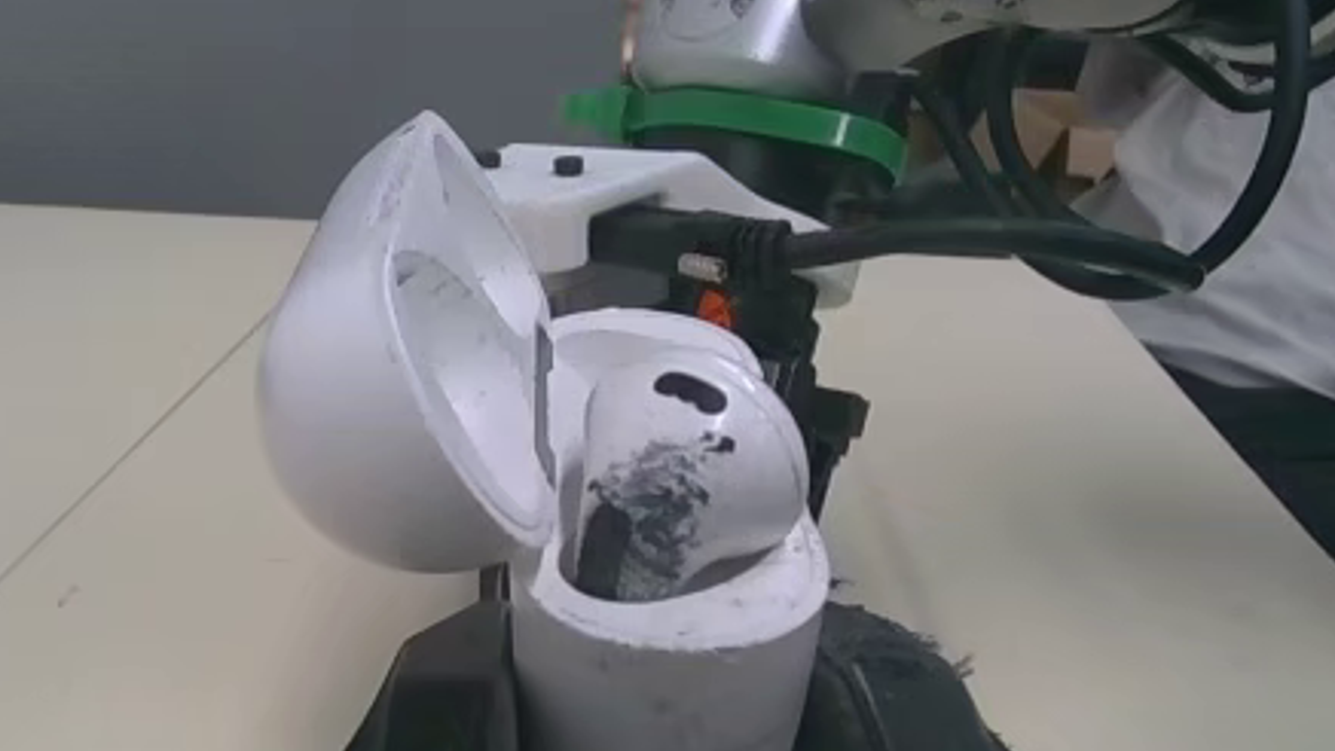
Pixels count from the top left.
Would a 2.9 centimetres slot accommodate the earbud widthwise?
yes
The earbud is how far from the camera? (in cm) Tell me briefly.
Close to 7.2 centimetres.
